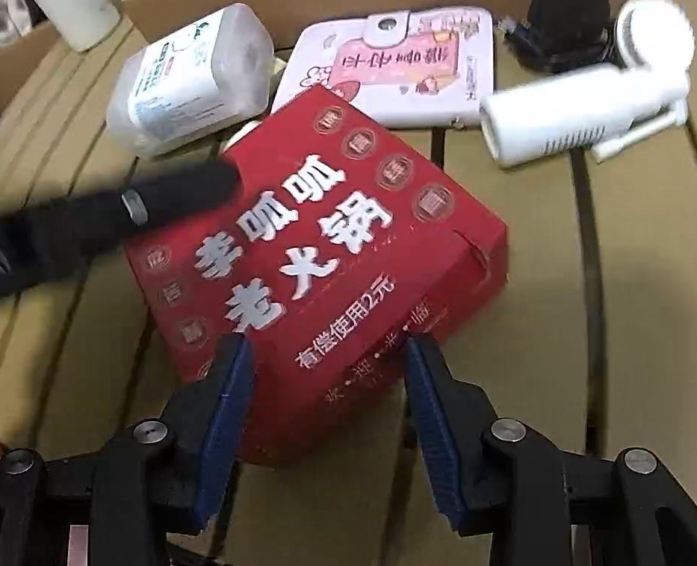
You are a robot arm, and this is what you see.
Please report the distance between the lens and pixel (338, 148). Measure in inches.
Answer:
5.6 inches
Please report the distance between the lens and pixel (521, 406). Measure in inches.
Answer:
5.1 inches
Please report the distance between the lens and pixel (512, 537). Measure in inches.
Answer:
2.2 inches
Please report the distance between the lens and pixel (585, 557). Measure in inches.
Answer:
4.1 inches
